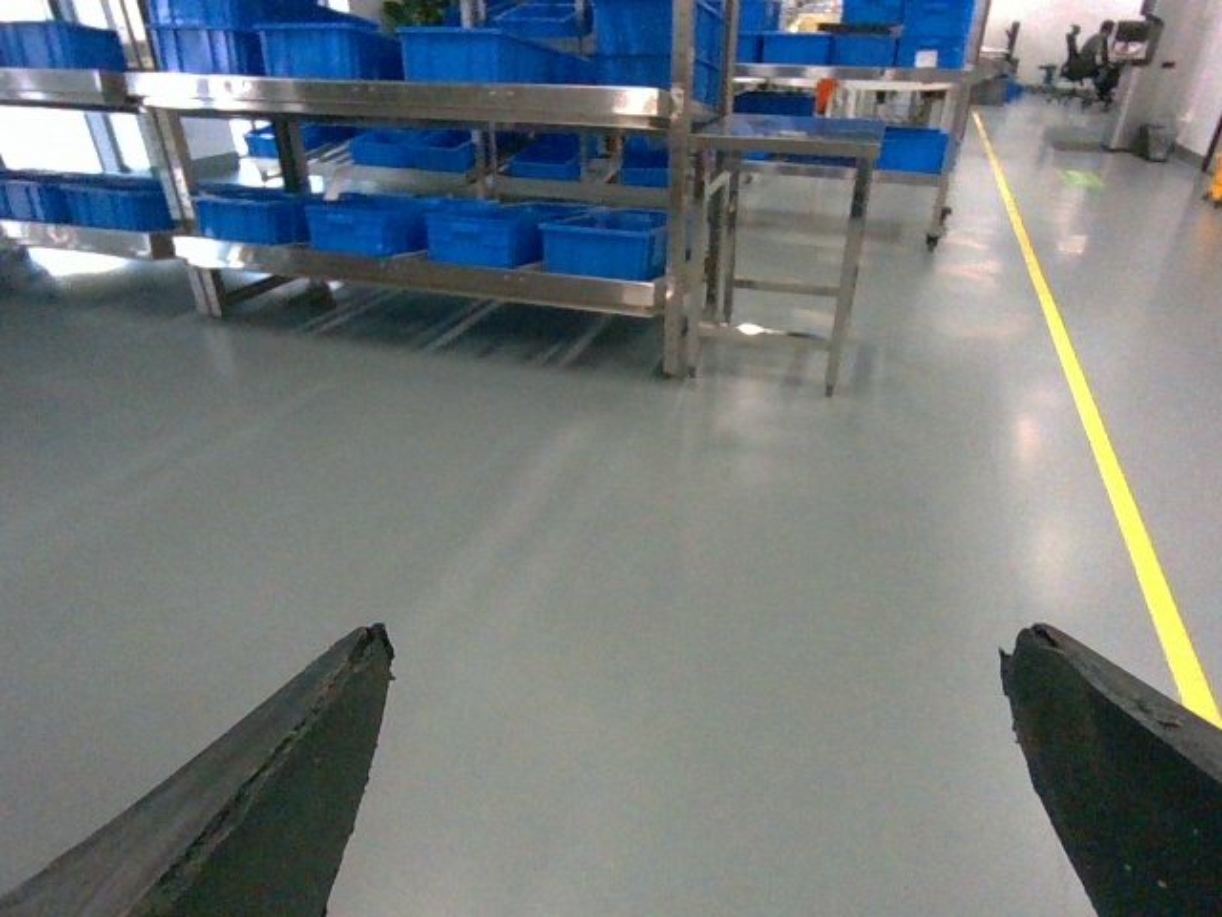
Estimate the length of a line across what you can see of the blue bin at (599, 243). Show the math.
Real size ≈ 39.6 cm
Edge pixels: (542, 242), (666, 246)
Size in pixels = √((666 − 542)² + (246 − 242)²) = 124 px
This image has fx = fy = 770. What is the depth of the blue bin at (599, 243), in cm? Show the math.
Depth = focal length × real size / size in pixels = 770 × 39.6 / 124 = 245.9 cm
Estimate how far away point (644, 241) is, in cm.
232.8
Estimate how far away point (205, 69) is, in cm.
247.2
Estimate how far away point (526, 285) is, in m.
2.47
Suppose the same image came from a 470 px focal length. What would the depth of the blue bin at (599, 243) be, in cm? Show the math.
Depth = focal length × real size / size in pixels = 470 × 39.6 / 124 = 150.1 cm
